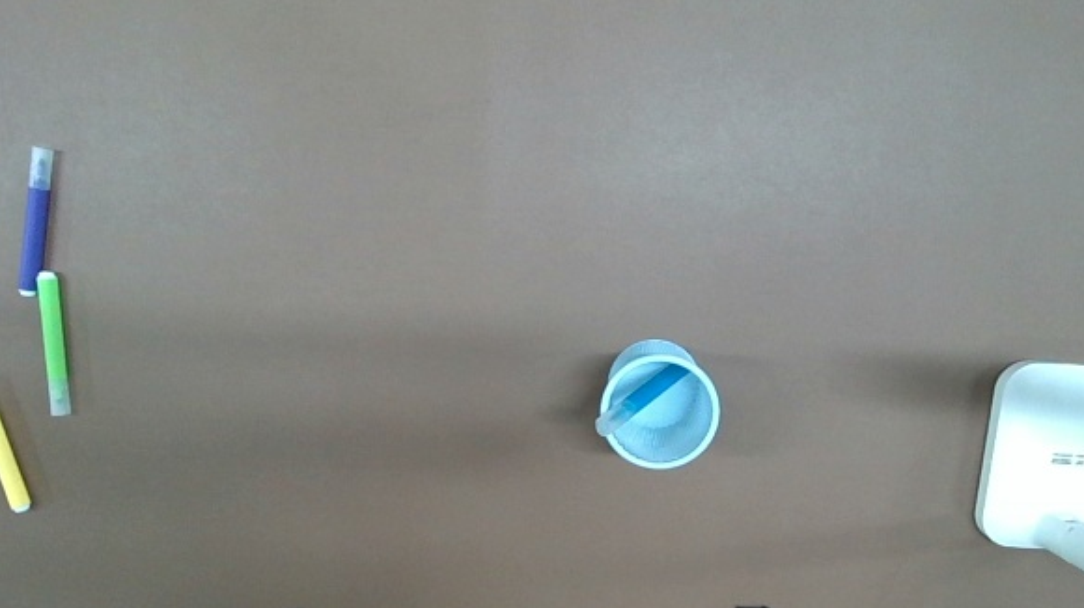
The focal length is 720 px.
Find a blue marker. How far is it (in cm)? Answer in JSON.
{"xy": [40, 157], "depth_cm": 62.3}
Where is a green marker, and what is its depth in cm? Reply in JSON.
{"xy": [49, 284], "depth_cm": 63.6}
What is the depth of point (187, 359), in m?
0.660
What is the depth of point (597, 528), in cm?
67.5
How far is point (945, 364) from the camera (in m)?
0.635
